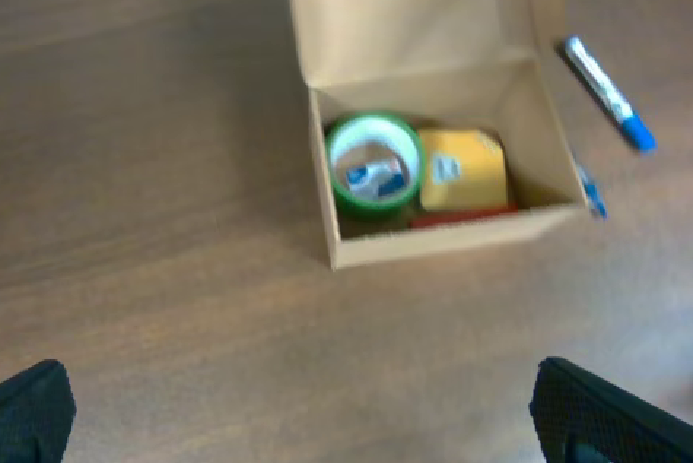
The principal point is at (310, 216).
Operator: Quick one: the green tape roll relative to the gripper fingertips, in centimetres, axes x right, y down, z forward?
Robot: (7.0, -11.4, 34.5)
